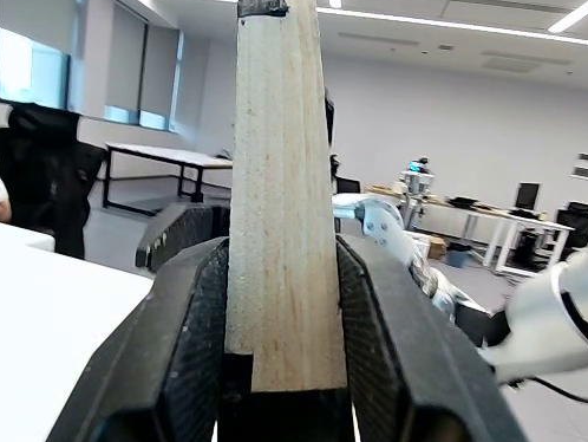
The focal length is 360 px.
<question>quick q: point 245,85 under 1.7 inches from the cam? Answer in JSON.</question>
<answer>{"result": false}</answer>
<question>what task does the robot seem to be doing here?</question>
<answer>It seems to be holding or moving a wooden piece with its gripper, possibly for assembly.</answer>
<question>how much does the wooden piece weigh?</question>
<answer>Can't tell from a photo.</answer>
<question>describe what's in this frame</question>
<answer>A black gripper holds a pale wooden piece upright in an office-like room, with a white surface on the left, a white robot arm on the right, and desks and windows in the background.</answer>
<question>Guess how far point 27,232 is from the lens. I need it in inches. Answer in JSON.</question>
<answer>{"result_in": 27.8}</answer>
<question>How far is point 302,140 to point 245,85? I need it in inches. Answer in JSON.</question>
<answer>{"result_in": 1.0}</answer>
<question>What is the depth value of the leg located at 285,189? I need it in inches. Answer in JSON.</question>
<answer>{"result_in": 3.6}</answer>
